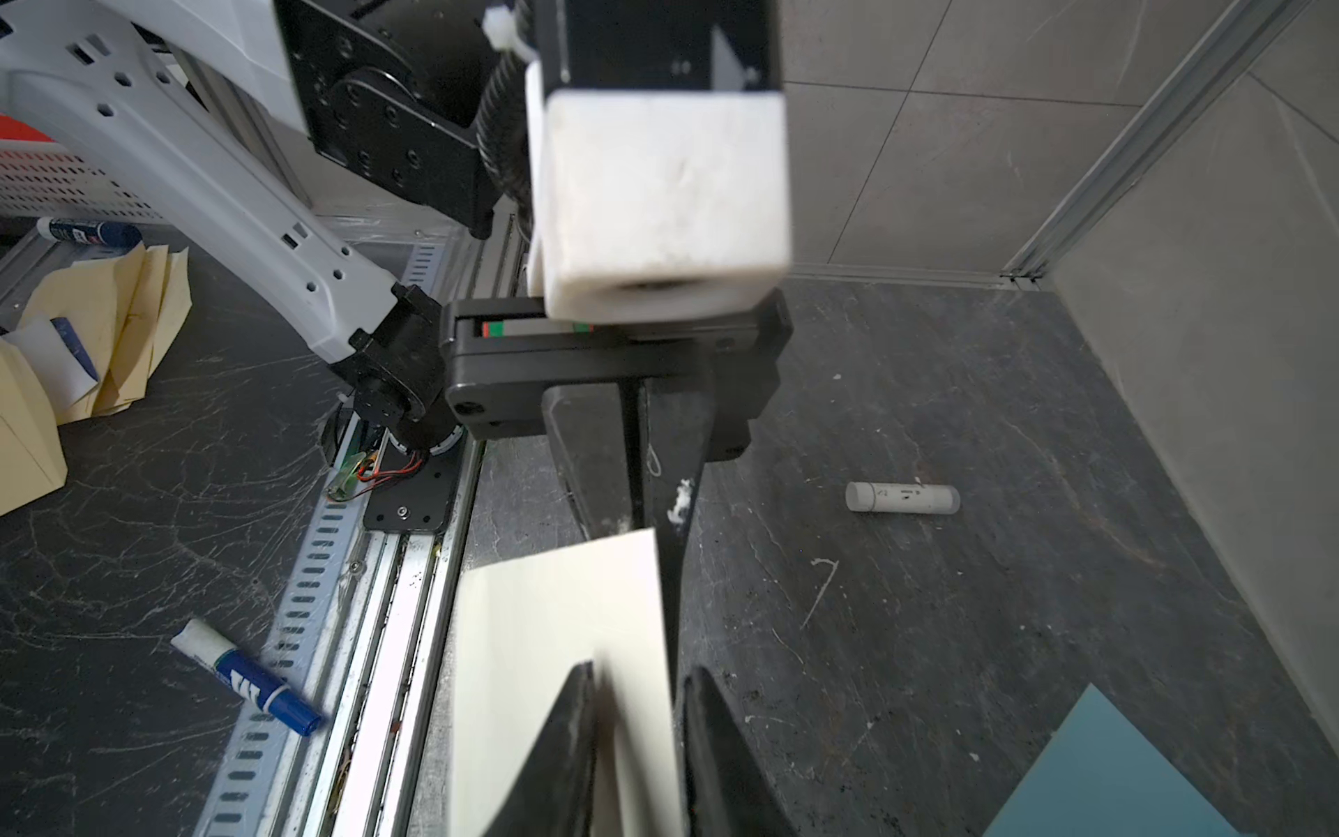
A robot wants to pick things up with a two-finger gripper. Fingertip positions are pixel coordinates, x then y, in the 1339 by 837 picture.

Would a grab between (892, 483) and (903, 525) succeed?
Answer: Yes

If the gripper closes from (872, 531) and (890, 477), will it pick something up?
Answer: Yes

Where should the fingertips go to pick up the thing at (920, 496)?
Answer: [[894, 479], [906, 530]]

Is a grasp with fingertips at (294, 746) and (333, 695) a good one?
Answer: No

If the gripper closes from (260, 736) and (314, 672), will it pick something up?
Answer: Yes

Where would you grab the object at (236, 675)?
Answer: [[232, 707], [278, 650]]

